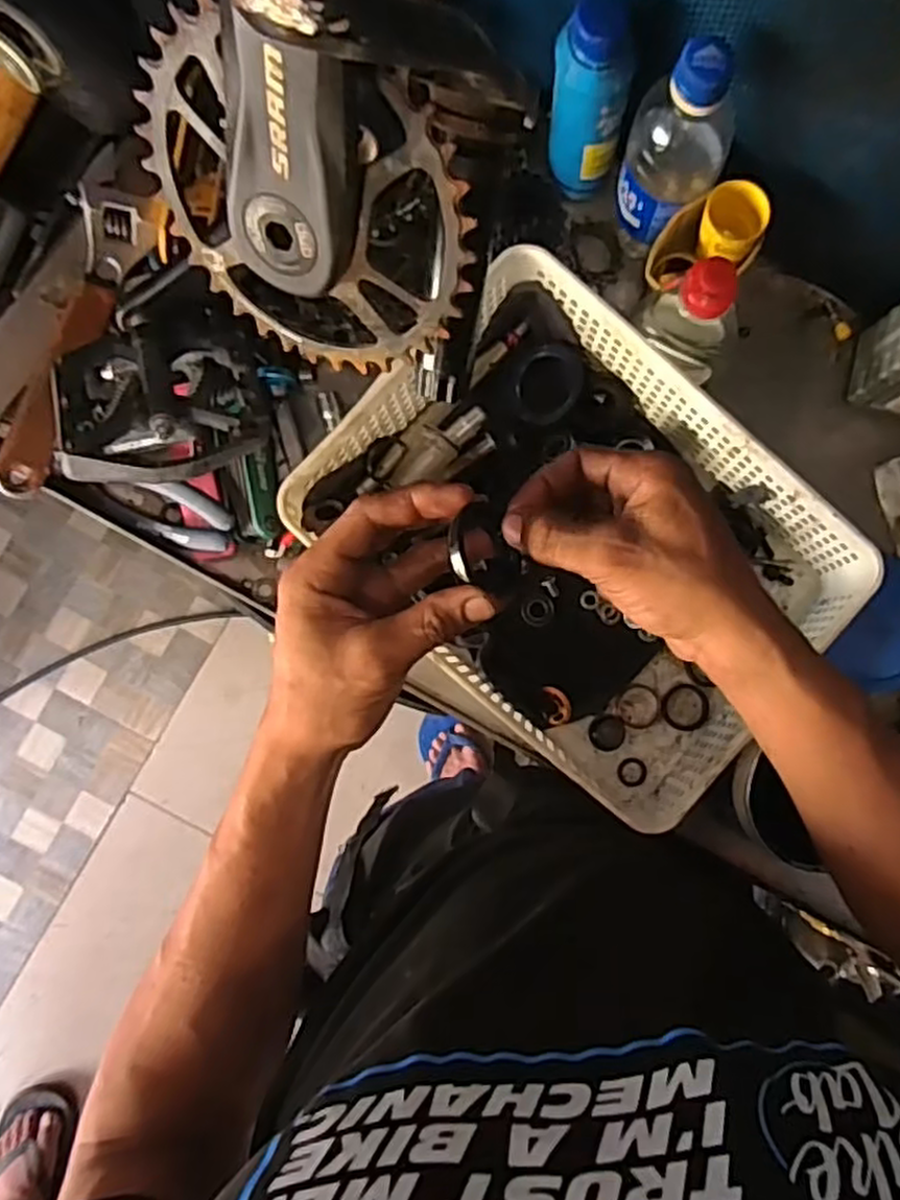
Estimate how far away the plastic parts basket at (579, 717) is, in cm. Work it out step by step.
Edge pixels: (360, 396), (742, 745)
True size ≈ 35.9 cm
Apparent size = √((742 − 360)² + (745 − 396)²) = 517 px
Focal length ≈ 760 px
Distance from the camera = focal length × true size / apparent size = 760 × 35.9 / 517 = 52.8 cm
